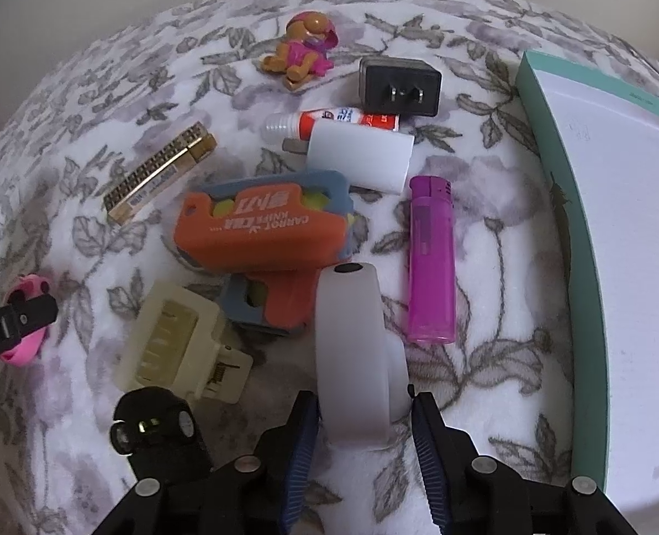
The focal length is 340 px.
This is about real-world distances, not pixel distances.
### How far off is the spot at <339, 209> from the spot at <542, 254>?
About 101 millimeters

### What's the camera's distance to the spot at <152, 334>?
About 122 millimeters

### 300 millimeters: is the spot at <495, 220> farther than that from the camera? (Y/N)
N

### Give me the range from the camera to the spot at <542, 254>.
About 140 millimeters

